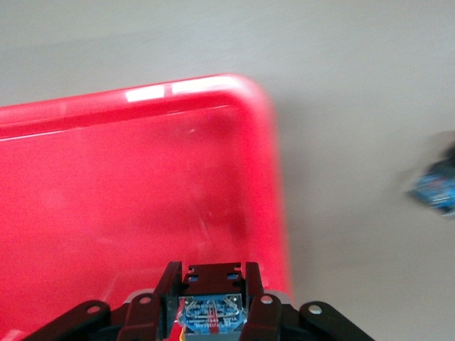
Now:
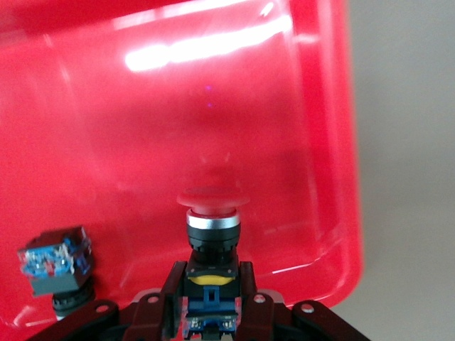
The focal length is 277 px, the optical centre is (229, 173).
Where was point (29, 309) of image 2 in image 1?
[20, 333]
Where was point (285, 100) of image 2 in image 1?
[240, 183]
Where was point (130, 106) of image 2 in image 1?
[119, 180]
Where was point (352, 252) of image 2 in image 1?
hidden
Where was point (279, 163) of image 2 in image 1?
[234, 228]
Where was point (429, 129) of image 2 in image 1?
[354, 209]
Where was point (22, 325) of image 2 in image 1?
out of view
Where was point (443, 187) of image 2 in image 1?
[366, 253]
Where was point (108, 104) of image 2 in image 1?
[102, 177]
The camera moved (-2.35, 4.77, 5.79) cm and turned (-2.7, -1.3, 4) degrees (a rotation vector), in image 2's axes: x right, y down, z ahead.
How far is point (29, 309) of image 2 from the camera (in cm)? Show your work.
Same point in image 1: (20, 333)
Lens distortion: small
Without the rotation = (20, 333) rotated by (2.7, 1.3, -4) degrees = (46, 327)
Disparity in y = 327 − 309 = 18 px
Pixels from centre = 327 − 173 = 154 px
Depth = (focal length × move down − pixels from centre × move ahead) ÷ disparity = (277 × 4.77 − 154 × 5.79) ÷ 18 = (1321.29 − 891.66) ÷ 18 = 429.63 ÷ 18 = 23.9 cm
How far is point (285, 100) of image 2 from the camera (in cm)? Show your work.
Same point in image 1: (240, 183)
Lens distortion: small
Without the rotation = (240, 183) rotated by (2.7, 1.3, -4) degrees = (247, 169)
Disparity in y = 169 − 100 = 69 px
Pixels from centre = 169 − 173 = -4 px
Depth = (focal length × move down − pixels from centre × move ahead) ÷ disparity = (277 × 4.77 − (-4) × 5.79) ÷ 69 = (1321.29 − (-23.16)) ÷ 69 = 1344.45 ÷ 69 = 19.5 cm
